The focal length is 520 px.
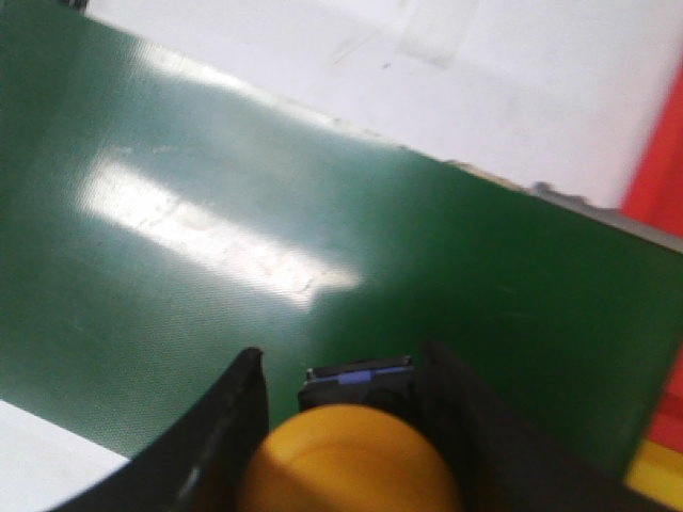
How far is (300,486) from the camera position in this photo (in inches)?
3.28

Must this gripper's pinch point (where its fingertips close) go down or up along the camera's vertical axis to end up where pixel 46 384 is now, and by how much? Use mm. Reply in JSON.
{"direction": "down", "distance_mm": 21}

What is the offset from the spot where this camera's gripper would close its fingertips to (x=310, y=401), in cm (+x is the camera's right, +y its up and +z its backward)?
(-0.9, -0.1, 0.7)

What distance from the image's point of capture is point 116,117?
0.207m

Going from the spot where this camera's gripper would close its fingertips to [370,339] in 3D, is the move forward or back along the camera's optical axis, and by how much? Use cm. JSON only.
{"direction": "forward", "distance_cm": 7.8}

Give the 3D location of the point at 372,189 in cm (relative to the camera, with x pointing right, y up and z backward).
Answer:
(1.3, 2.1, -19.9)

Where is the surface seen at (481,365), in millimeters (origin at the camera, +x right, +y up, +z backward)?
(52, -44, -192)

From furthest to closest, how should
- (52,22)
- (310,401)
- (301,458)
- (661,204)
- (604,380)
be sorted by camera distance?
(661,204) → (52,22) → (604,380) → (310,401) → (301,458)

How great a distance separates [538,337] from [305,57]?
0.600 feet

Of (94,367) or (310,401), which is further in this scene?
(94,367)

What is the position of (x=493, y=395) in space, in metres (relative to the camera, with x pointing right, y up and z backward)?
(0.027, -0.026, -0.090)

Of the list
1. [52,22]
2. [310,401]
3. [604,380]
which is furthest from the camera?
[52,22]

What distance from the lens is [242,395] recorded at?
9.2 cm

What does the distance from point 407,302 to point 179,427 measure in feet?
0.406

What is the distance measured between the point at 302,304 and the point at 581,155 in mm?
168

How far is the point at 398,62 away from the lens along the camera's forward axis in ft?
0.910

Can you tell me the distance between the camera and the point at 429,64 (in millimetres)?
277

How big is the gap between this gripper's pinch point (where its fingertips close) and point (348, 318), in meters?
0.080

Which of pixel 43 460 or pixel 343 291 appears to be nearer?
pixel 343 291

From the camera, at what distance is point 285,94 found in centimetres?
27.8

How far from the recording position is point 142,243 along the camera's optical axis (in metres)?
0.202

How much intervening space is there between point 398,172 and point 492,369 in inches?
3.16

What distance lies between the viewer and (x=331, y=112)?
27.7cm

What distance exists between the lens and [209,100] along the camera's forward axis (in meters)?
0.205

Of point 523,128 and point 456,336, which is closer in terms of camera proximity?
point 456,336

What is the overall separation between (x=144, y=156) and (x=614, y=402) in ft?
0.644

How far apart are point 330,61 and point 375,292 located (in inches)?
5.61
